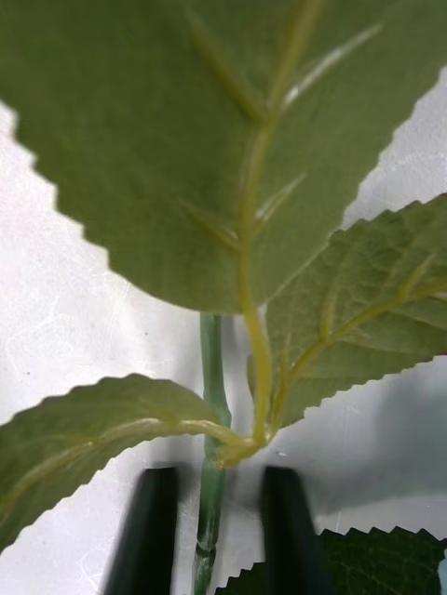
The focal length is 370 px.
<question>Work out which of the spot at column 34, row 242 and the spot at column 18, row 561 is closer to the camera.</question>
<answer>The spot at column 34, row 242</answer>
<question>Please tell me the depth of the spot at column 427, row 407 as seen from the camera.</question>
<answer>About 91 mm</answer>
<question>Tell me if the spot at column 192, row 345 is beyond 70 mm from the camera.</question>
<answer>Yes</answer>
